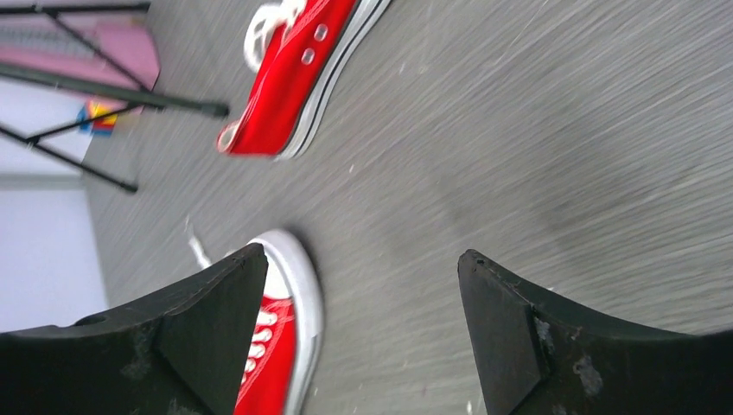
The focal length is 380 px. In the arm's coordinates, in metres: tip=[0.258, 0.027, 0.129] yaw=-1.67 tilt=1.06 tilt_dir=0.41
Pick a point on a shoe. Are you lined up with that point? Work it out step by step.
Shoe: at (314, 30)
Going straight down, the gripper lands at: (485, 233)
Offset right in the picture: about -0.105 m
Offset up in the picture: about 0.141 m
Picture right, in the arm's axes = (cos(yaw), sin(yaw)) = (cos(-1.67), sin(-1.67)) = (-0.099, -0.995)
Picture up, in the arm's axes = (-sin(yaw), cos(yaw)) = (0.995, -0.099)
Move = offset right * picture right + offset up * picture up = -0.105 * (-0.099, -0.995) + 0.141 * (0.995, -0.099) = (0.151, 0.091) m
Goal = tip + move = (0.258, 0.027) + (0.151, 0.091) = (0.409, 0.118) m
Length of the move = sqrt(0.151^2 + 0.091^2) = 0.176 m
Lined up (within 0.02 m)? 0.176 >= 0.02, so no
